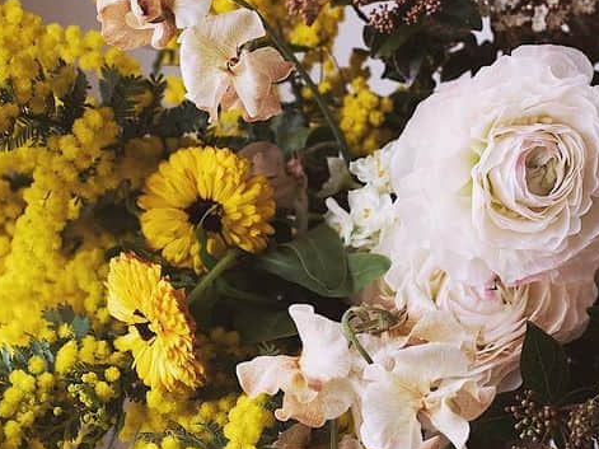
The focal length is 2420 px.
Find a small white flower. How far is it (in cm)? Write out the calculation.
Location: (305, 373)
Endpoints: (275, 415), (344, 332)
Size in pixels = sqrt((344 - 275)**2 + (415 - 332)**2) = 108 px
True size ~ 3.3 cm
Distance from the camera = focal length * true size / size in pixels = 2420 * 3.3 / 108 = 73.9 cm
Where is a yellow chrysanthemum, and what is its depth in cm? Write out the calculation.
Location: (206, 206)
Endpoints: (141, 215), (274, 196)
Size in pixels = sqrt((274 - 141)**2 + (215 - 196)**2) = 134 px
True size ~ 4.4 cm
Distance from the camera = focal length * true size / size in pixels = 2420 * 4.4 / 134 = 79.5 cm
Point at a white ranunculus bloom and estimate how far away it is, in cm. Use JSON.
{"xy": [524, 167], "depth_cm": 73.1}
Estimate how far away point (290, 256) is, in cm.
79.5
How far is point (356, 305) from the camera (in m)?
0.79
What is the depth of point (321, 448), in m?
0.79
